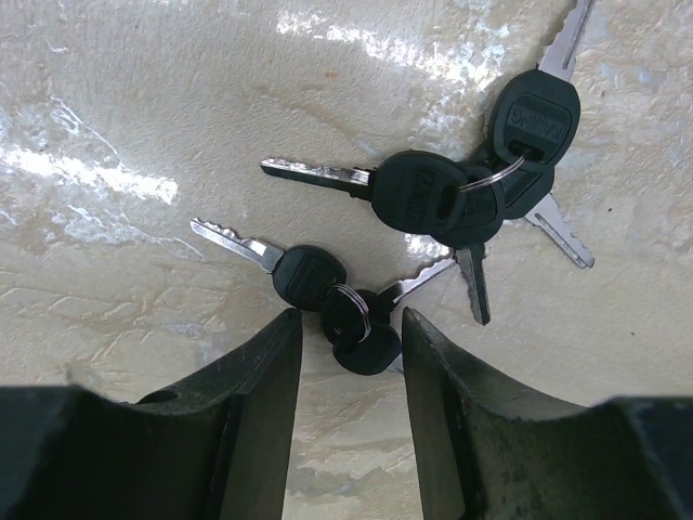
1. need distance the surface at 663,213 to the surface at 172,313
18.0 cm
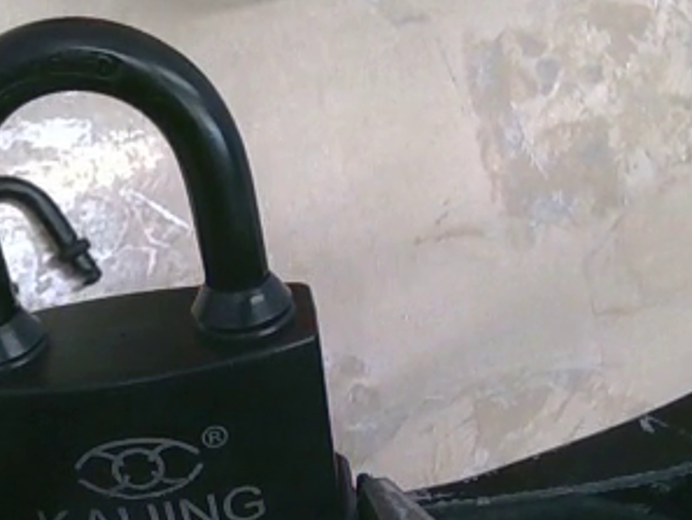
2. need distance the surface at 478,3 to the surface at 432,248
9.8 cm
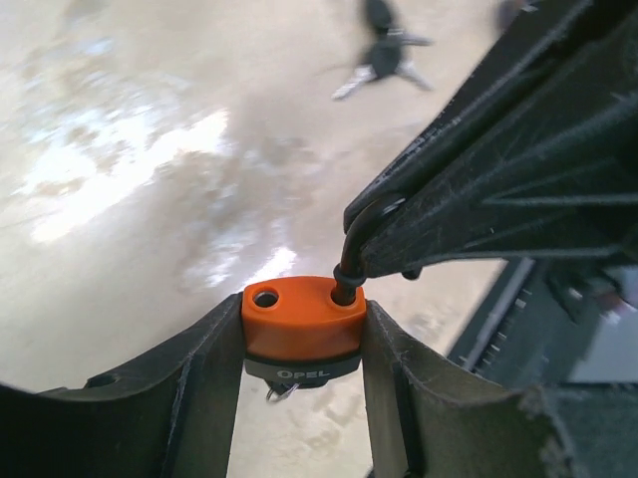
3. need distance the surface at 563,456 to the surface at 246,388
21.9 cm
